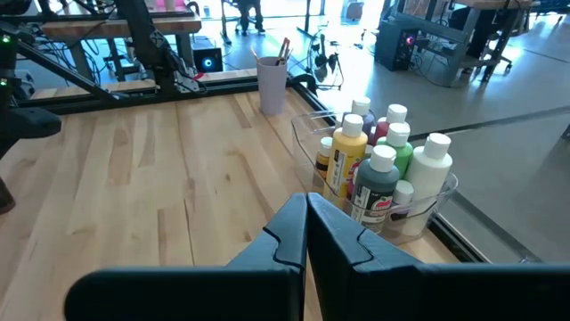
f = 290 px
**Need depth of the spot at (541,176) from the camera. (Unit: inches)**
74.6 inches

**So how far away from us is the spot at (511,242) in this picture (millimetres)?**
1464 millimetres

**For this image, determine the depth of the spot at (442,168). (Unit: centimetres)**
36.3 centimetres

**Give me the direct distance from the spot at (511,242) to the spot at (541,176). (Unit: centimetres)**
76.1 centimetres

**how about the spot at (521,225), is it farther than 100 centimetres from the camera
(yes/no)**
yes

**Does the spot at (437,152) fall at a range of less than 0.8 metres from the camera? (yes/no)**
yes

